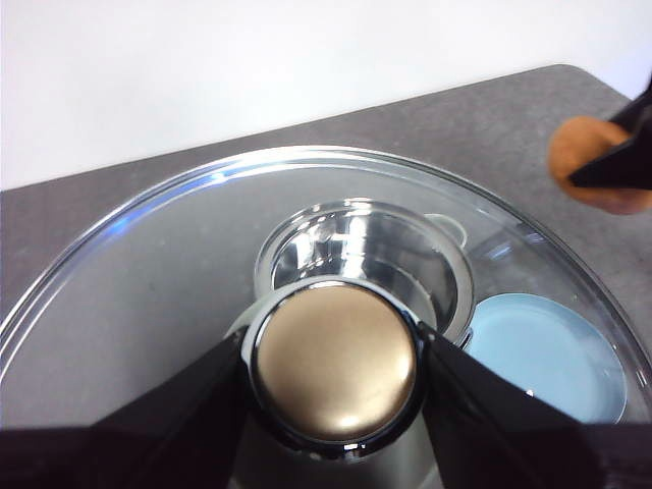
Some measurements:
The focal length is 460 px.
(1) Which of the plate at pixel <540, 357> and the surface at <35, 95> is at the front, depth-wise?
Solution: the plate at pixel <540, 357>
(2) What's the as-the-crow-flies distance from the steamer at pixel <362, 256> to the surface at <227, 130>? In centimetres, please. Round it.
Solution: 44 cm
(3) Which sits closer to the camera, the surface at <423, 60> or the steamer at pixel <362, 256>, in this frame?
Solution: Should be the steamer at pixel <362, 256>.
